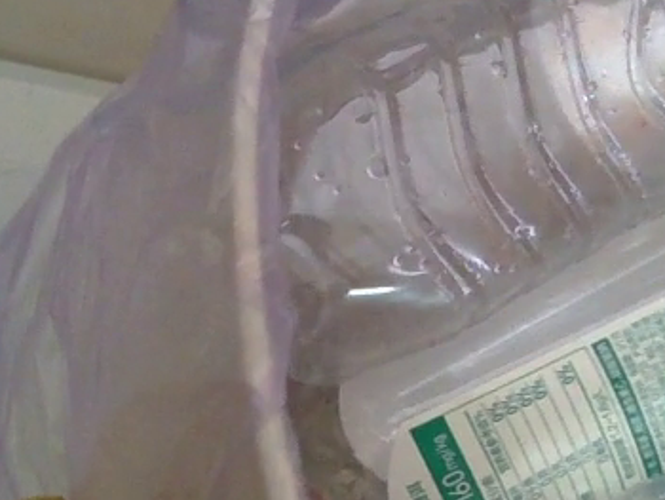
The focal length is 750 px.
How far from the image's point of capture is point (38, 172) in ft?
1.322

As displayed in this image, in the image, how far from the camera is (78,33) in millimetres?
443

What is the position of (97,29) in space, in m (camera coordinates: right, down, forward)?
(-0.138, -0.129, 0.443)

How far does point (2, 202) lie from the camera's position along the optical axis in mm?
384

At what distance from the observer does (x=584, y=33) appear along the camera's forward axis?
14.0cm

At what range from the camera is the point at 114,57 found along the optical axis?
1.527 ft

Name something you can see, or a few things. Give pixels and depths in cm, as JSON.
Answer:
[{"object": "white-capped bottle", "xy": [584, 67], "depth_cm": 13.9}]

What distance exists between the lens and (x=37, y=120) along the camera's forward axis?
417 millimetres

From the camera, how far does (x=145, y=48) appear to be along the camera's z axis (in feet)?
1.527

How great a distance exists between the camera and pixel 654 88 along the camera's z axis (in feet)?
0.463
